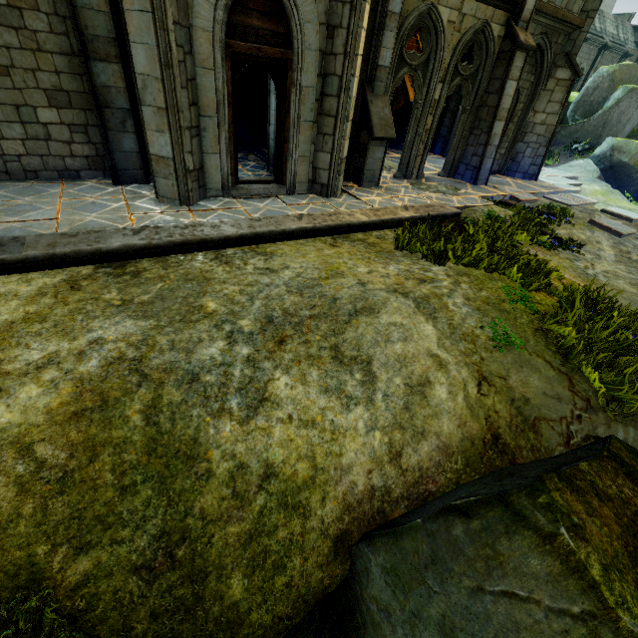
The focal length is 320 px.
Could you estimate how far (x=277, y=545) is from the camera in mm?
3107

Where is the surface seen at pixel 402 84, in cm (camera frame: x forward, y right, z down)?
(1752, 457, -1289)

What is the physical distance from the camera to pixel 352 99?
7.29m

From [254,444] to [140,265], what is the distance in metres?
3.43

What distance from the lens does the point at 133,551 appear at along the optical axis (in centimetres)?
273

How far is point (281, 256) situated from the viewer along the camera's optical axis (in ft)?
18.3

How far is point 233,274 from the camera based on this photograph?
4.89m

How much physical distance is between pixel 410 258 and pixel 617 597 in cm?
472

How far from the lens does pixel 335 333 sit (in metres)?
3.96

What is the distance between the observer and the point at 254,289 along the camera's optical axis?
456 centimetres

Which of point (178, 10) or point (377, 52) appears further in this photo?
point (377, 52)

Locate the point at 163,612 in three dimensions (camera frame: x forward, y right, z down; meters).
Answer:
(2.72, -1.32, 2.51)

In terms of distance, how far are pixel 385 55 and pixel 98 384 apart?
31.3 feet

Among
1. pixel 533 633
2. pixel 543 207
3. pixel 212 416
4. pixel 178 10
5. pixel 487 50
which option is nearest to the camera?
pixel 533 633

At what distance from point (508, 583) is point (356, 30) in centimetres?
883

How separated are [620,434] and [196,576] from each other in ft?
15.2

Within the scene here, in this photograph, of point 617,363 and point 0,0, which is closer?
point 617,363

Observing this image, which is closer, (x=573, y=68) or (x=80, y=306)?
(x=80, y=306)

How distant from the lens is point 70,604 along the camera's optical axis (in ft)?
8.03

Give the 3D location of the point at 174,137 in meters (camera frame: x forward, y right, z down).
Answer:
(5.95, -2.69, -3.39)

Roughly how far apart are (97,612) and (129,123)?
8.15 meters

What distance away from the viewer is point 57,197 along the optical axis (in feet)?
20.8

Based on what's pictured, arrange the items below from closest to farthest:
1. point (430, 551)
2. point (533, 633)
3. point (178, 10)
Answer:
point (533, 633)
point (430, 551)
point (178, 10)
